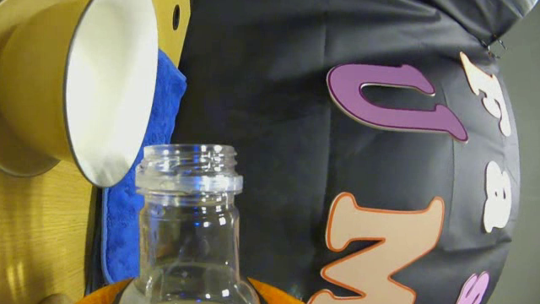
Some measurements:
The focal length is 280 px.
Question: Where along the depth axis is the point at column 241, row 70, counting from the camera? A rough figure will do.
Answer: Maybe 51 centimetres.

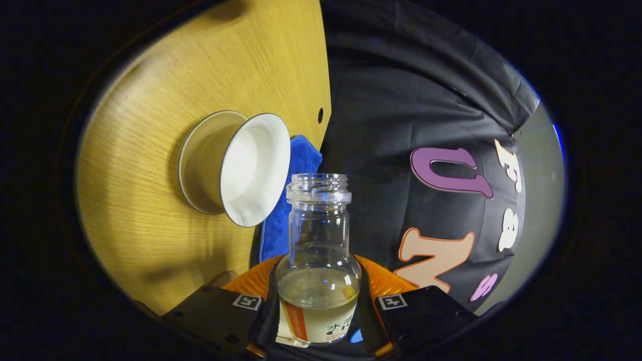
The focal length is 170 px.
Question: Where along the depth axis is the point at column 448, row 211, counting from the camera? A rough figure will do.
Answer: Maybe 37 centimetres.

